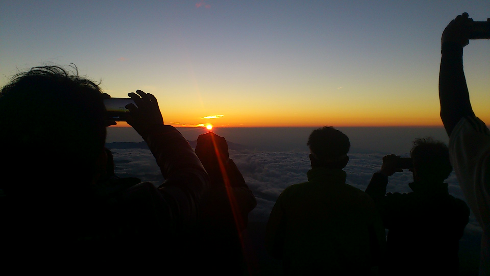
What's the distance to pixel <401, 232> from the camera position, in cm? 163.5 cm, roughly.
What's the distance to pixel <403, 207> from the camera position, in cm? 161.6 cm, roughly.
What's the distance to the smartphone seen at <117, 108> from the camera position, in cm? 100.1 cm, roughly.
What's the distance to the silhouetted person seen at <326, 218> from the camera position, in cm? 148.4 cm, roughly.
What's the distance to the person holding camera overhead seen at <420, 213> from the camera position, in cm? 159.5 cm, roughly.
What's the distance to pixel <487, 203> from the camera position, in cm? 78.9 cm, roughly.
